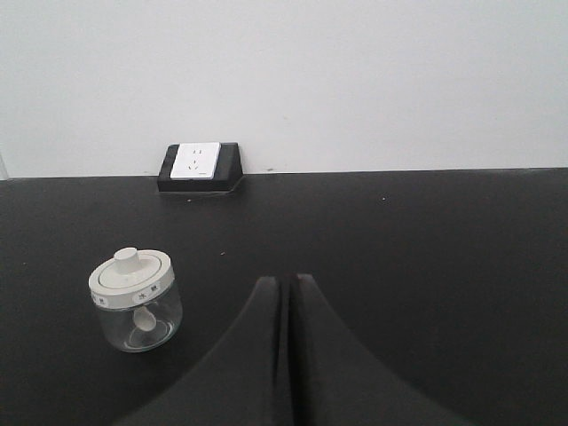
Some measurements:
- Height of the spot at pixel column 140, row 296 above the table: 7 centimeters.
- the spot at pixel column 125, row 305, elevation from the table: 7 centimeters.
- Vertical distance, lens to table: 32 centimeters.
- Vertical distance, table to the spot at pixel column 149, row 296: 7 centimeters.
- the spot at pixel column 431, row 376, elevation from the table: 0 centimeters.
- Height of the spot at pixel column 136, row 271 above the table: 8 centimeters.
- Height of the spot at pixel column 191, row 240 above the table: 0 centimeters.
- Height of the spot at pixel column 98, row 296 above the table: 8 centimeters.
